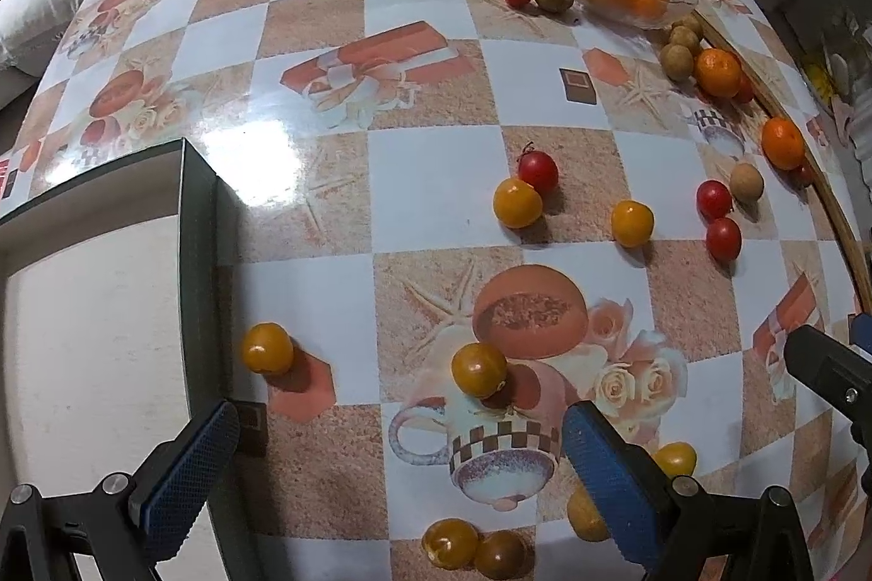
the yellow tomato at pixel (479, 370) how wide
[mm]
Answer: 21 millimetres
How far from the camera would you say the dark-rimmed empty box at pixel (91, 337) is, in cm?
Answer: 16.2 centimetres
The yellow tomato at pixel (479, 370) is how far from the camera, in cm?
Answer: 14.0 centimetres
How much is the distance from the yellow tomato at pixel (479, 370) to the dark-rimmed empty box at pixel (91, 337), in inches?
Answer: 7.8 inches
